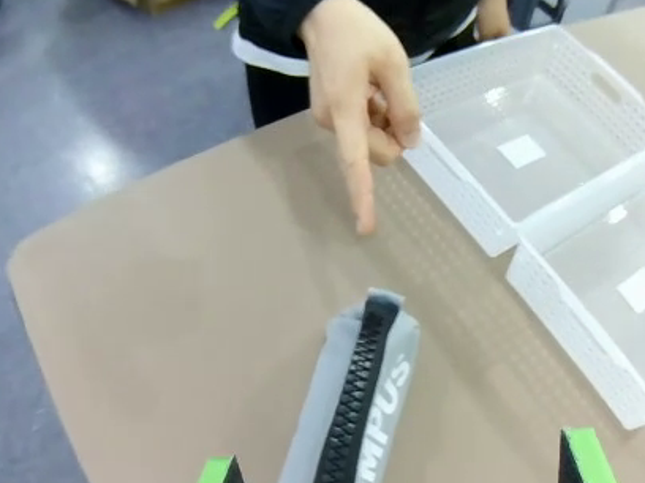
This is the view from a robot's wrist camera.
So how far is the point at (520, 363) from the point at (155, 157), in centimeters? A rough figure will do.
151
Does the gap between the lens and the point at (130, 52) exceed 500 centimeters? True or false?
False.
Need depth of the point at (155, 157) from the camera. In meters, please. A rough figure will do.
1.77
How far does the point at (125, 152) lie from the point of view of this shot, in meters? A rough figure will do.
1.78
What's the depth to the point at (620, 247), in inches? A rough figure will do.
23
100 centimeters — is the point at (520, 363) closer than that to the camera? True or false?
True.
